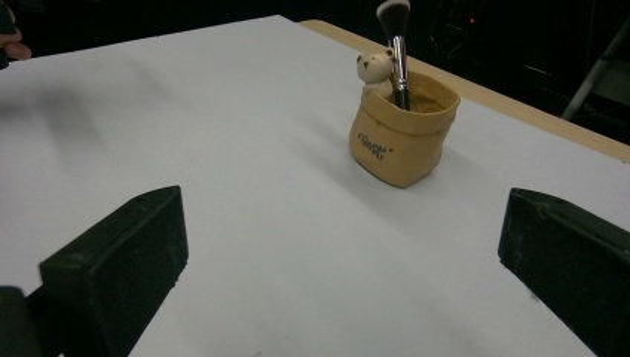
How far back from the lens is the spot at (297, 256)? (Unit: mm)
It's about 230 millimeters away.
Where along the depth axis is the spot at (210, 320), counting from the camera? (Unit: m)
Maybe 0.193 meters.
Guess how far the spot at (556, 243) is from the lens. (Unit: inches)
It's 2.8 inches away.
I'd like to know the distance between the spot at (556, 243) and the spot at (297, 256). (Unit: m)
My estimate is 0.176 meters.
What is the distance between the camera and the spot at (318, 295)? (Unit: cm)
Around 20.8 centimeters.
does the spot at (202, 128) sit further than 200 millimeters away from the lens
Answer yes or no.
yes
